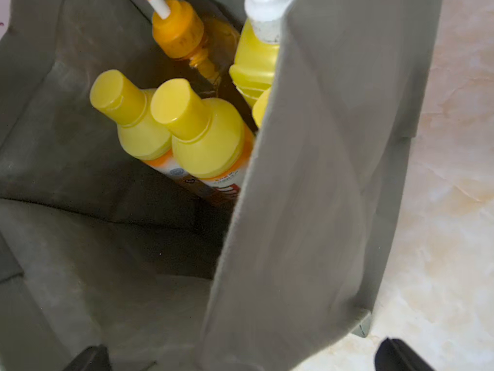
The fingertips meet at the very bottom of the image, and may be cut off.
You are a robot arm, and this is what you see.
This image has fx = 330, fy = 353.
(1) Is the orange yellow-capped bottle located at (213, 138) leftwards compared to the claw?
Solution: Yes.
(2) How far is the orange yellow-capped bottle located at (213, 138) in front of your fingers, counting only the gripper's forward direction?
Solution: 0.14m.
